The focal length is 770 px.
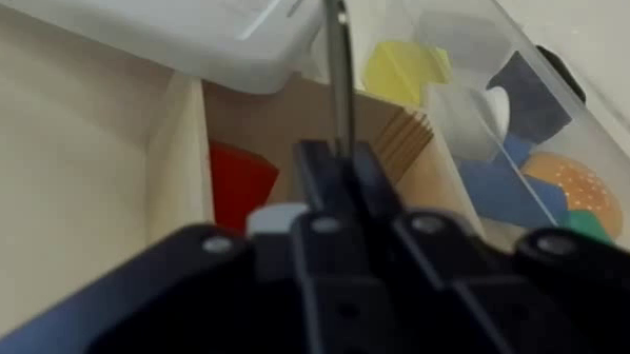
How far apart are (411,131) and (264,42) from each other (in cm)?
9.2

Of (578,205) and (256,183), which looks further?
(578,205)

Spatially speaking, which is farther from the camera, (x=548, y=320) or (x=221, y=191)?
(x=221, y=191)

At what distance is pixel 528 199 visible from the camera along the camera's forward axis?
403 mm

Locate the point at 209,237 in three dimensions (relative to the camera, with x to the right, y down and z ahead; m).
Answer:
(-0.017, 0.009, 0.121)

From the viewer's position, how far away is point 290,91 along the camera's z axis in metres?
0.370

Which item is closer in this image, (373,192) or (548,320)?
(548,320)

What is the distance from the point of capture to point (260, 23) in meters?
0.369

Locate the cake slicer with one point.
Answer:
(340, 60)

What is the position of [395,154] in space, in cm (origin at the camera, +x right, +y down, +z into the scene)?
(4.0, -1.2, 40.4)

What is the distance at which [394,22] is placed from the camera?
0.491 metres

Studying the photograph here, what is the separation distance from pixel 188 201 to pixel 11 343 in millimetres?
201

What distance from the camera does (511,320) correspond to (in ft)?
0.338

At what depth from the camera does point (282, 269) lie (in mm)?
126

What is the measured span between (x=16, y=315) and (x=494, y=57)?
0.263 meters

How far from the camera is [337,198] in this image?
143 millimetres

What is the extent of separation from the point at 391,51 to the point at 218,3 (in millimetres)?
143

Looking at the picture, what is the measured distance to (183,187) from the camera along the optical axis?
305 mm
